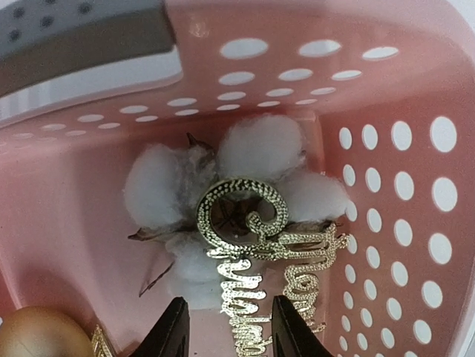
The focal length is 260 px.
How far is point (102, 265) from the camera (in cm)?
10.9
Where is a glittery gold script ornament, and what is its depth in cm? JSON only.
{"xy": [317, 247], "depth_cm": 9.7}
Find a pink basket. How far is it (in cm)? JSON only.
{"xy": [373, 74], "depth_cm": 5.7}
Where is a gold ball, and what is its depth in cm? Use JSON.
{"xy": [35, 331], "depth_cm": 8.0}
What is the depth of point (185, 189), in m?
0.091
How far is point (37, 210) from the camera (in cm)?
10.3
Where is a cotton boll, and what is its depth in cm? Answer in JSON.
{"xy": [261, 148], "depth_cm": 8.9}
